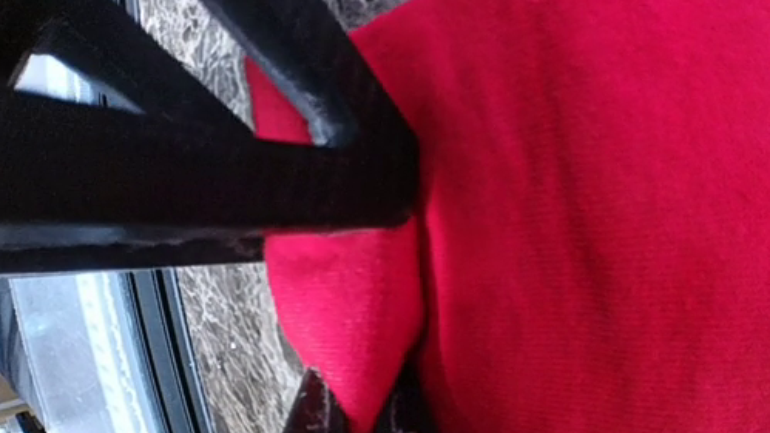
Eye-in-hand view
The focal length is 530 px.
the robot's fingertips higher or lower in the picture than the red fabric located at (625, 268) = Lower
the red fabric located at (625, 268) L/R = Right
